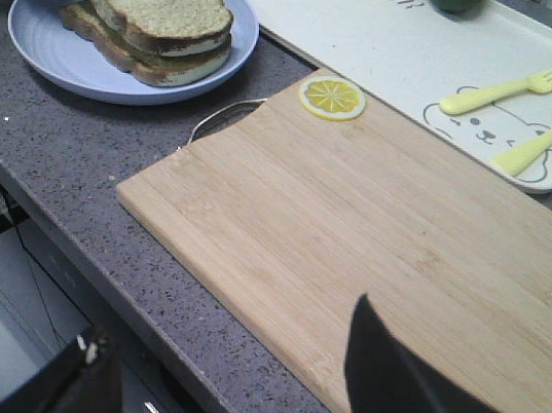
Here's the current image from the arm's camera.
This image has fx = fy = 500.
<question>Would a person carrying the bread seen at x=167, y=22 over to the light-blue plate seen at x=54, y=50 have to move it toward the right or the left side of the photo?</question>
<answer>left</answer>
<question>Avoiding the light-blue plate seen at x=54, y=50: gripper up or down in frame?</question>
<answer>down</answer>
